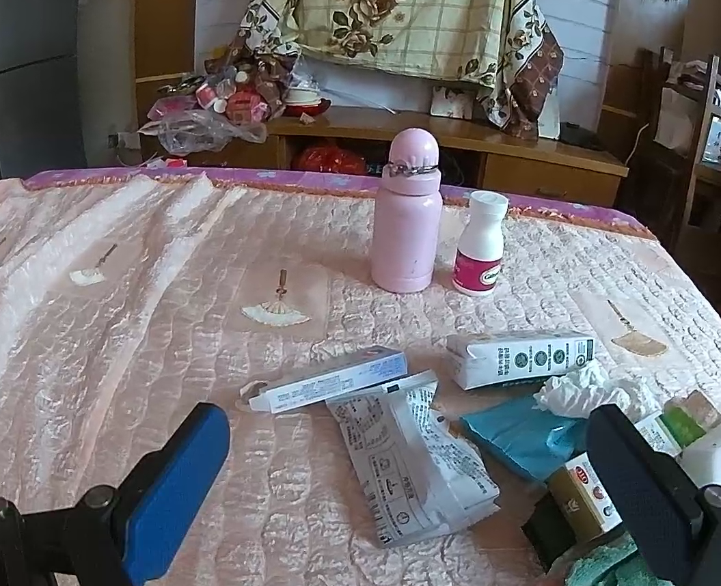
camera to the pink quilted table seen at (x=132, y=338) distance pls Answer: Roughly 36.3 cm.
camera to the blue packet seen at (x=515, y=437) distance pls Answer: Roughly 26.7 cm.
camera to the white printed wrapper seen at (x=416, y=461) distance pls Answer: Roughly 23.4 cm.
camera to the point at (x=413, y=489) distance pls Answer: Roughly 22.7 cm.
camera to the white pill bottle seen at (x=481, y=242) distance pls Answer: Roughly 41.5 cm.
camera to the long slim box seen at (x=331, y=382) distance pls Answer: Roughly 29.0 cm.
